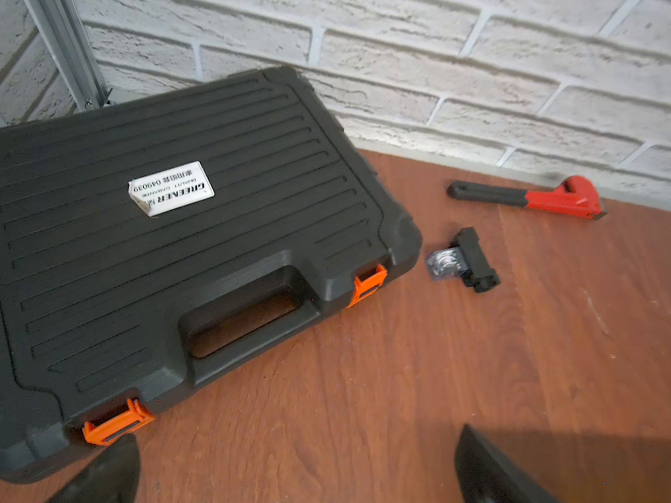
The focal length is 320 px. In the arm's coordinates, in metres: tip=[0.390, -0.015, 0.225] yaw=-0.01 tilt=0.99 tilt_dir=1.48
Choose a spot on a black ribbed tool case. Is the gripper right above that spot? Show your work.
Black ribbed tool case: at (146, 262)
Where the gripper would land: (266, 458)
Error right in the picture: about -0.103 m
Error up in the picture: about 0.127 m
Picture right, in the arm's axes = (cos(yaw), sin(yaw)) = (cos(-0.01), sin(-0.01)) = (1.000, -0.010)
Picture up, in the arm's axes = (-sin(yaw), cos(yaw)) = (0.010, 1.000)
Move = error right * picture right + error up * picture up = -0.103 * (1.000, -0.010) + 0.127 * (0.010, 1.000) = (-0.102, 0.128) m
New position = tip + move = (0.390, -0.015) + (-0.102, 0.128) = (0.288, 0.113) m
Distance to move = sqrt((-0.102)^2 + 0.128^2) = 0.164 m
Lined up (within 0.02 m)? 0.164 >= 0.02, so no
